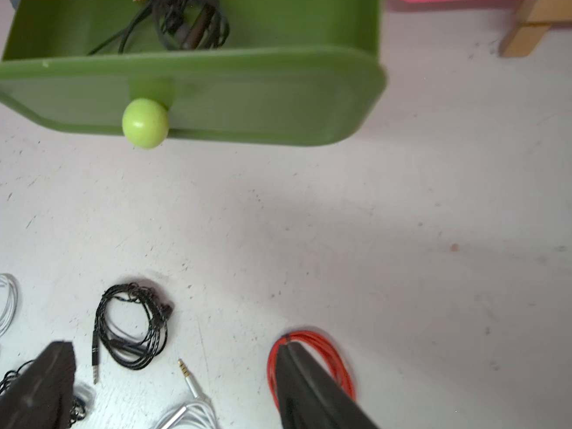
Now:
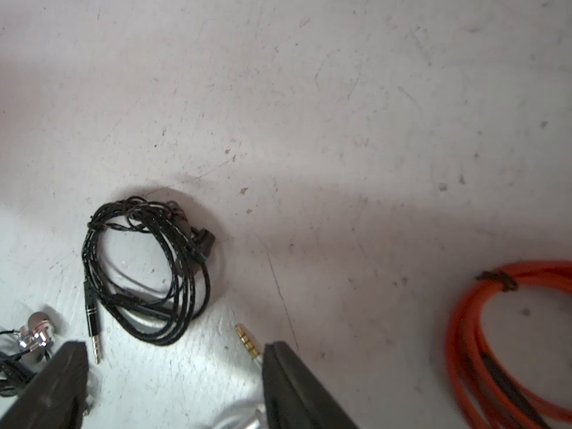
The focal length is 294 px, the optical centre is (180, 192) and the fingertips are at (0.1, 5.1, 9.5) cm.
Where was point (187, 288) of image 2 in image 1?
[155, 337]
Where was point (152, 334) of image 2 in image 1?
[131, 364]
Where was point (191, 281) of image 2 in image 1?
[158, 333]
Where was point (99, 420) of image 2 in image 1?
[90, 423]
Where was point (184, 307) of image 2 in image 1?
[152, 348]
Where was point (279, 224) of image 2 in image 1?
[204, 306]
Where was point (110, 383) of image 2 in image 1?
[100, 398]
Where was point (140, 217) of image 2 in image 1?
[136, 294]
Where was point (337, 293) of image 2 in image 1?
[227, 343]
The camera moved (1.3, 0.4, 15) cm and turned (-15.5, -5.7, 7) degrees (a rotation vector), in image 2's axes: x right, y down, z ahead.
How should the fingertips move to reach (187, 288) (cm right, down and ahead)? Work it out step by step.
In image 1: (155, 337)
Lens distortion: small, but non-square pixels can throw off triangulation
Depth by eye ≈ 14.3 cm
Right of the camera ≈ 0.4 cm
Down from the camera ≈ 4.4 cm
From the fingertips = (right, down, depth) - fingertips = (0.4, 4.4, 14.3) - (0.1, 5.1, 9.5) = (0.3, -0.7, 4.8) cm
Would closing now pinch that exact spot? no
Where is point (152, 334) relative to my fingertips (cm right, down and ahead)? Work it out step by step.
In image 1: (131, 364)
Lens distortion: small, but non-square pixels can throw off triangulation
Depth by eye ≈ 15.2 cm
Right of the camera ≈ -1.4 cm
Down from the camera ≈ 6.9 cm
From the fingertips = (right, down, depth) - fingertips = (-1.4, 6.9, 15.2) - (0.1, 5.1, 9.5) = (-1.5, 1.8, 5.7) cm
Would closing now pinch that exact spot? no
